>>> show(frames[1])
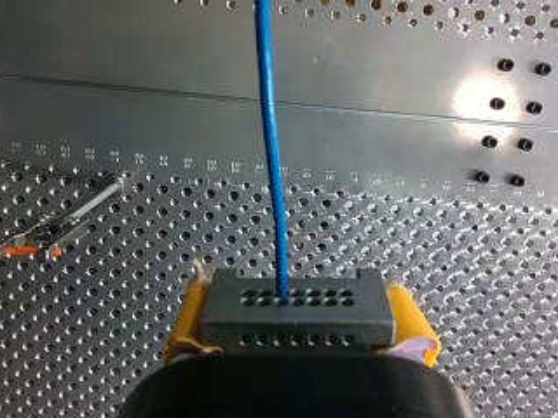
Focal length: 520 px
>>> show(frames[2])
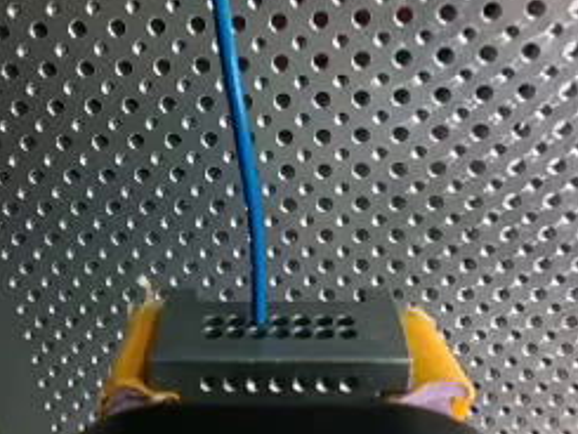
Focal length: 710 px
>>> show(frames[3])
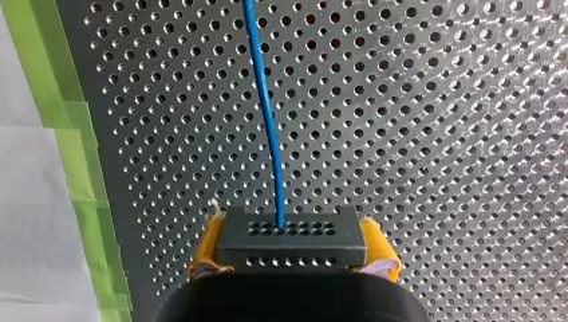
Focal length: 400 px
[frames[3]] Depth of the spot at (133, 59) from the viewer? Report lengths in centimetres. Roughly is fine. 36
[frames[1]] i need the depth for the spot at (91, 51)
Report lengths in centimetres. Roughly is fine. 42
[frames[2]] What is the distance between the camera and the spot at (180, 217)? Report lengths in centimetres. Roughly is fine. 40
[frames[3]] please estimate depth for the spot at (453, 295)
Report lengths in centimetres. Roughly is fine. 44
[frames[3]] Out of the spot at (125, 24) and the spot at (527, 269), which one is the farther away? spot at (527, 269)
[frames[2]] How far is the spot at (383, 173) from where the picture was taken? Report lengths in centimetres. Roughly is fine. 38
